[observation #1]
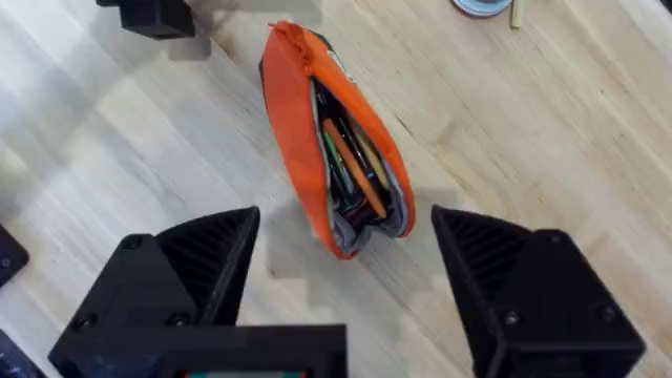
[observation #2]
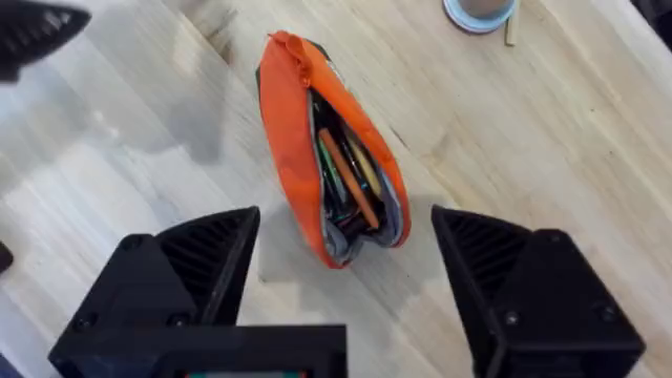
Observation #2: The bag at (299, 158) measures 3.9 inches across.
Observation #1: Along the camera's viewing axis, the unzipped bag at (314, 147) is 12.9 inches out.
